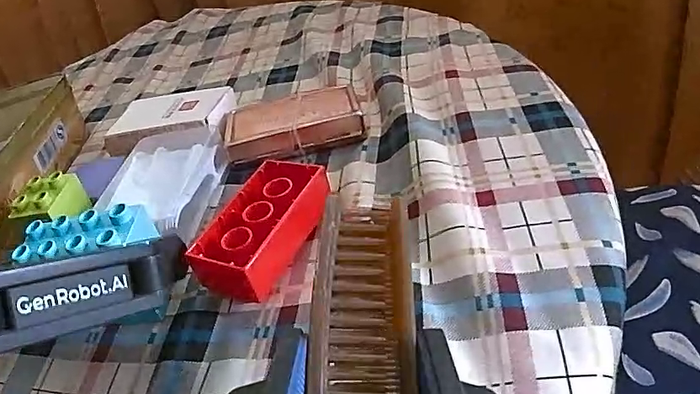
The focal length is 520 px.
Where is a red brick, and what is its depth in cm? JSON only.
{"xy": [260, 238], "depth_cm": 20.2}
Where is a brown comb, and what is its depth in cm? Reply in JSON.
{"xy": [365, 364], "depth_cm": 11.0}
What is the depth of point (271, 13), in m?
0.45
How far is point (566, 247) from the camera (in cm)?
17.6
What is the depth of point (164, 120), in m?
0.28
